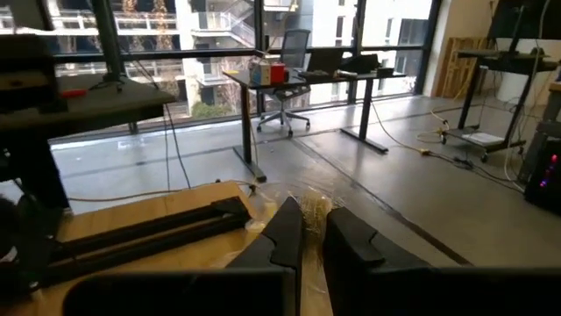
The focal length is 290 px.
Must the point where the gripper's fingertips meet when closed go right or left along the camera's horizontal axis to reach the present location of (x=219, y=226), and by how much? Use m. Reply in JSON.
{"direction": "left", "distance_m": 0.135}

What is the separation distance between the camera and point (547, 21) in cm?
251.2

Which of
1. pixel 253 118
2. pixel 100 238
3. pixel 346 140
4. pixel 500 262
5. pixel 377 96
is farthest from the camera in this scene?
pixel 377 96

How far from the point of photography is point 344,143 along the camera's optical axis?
3.238 m

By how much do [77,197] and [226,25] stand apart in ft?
8.000

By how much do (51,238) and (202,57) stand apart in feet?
10.844

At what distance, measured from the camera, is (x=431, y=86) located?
4.900 metres

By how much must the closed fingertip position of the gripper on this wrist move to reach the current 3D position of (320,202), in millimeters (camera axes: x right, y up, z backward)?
(2, 3, 10)

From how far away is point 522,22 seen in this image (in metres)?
2.646

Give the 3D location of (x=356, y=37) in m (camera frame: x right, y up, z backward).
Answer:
(1.027, 1.751, -4.117)

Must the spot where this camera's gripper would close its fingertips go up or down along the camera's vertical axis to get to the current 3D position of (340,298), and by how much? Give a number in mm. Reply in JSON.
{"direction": "down", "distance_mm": 18}

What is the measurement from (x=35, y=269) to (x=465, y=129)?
3786 mm

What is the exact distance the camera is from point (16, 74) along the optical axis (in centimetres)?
17.2

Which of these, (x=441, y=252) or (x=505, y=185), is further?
(x=505, y=185)

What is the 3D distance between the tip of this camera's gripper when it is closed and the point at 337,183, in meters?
2.385

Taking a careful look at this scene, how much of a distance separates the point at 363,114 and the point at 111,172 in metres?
2.589

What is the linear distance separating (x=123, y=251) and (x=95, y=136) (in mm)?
3376

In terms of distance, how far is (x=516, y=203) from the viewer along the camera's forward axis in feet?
7.082

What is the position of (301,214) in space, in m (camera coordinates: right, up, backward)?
(0.005, -0.018, -0.089)

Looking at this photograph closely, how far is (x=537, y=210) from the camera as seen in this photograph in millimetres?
2077

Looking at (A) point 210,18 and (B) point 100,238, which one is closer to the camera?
(B) point 100,238

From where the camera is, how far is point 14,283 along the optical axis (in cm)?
39.4

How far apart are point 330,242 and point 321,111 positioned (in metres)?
4.190

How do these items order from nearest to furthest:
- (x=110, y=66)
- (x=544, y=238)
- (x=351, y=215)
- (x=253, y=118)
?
(x=351, y=215) < (x=110, y=66) < (x=544, y=238) < (x=253, y=118)

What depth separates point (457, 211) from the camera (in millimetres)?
2062

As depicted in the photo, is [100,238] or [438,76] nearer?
[100,238]

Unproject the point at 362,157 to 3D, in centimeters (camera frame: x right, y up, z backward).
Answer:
(78.5, 0.2, -290.7)
